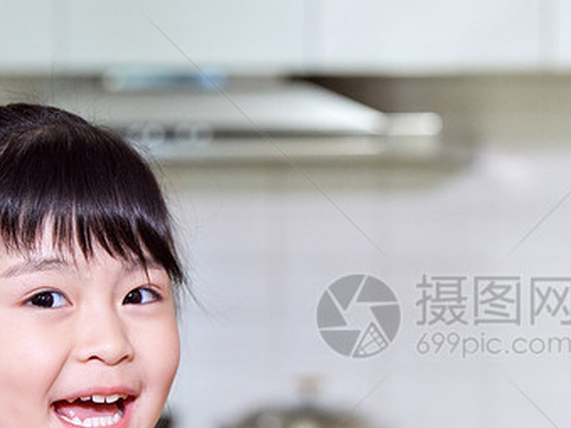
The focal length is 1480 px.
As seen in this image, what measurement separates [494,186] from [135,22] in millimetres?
666

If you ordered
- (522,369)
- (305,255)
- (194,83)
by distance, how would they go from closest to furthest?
(522,369), (305,255), (194,83)

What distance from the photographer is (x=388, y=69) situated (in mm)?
2397

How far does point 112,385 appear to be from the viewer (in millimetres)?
696

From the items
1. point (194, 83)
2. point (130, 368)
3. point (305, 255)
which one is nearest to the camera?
point (130, 368)

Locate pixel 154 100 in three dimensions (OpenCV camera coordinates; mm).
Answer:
(-160, -139, 1865)

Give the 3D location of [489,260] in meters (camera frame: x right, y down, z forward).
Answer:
(0.12, 0.03, 0.88)

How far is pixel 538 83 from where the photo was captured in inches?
99.1

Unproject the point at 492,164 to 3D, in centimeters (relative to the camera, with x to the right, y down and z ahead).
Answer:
(36, -9, 254)

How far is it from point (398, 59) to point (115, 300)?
1.70 metres

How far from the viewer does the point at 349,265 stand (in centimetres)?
86

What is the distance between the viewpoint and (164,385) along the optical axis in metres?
0.72

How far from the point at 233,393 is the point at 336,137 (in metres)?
0.88

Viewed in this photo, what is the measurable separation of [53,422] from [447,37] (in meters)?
1.71

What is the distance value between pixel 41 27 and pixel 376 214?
0.64 metres

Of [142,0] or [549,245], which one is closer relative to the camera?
[549,245]

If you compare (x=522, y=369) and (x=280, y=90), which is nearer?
(x=522, y=369)

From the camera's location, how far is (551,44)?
2.29m

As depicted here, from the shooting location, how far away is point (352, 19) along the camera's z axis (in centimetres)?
238

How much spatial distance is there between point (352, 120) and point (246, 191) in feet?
1.00

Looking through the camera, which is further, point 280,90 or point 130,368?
point 280,90

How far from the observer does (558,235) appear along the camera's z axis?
2.70 feet

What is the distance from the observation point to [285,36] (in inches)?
95.1
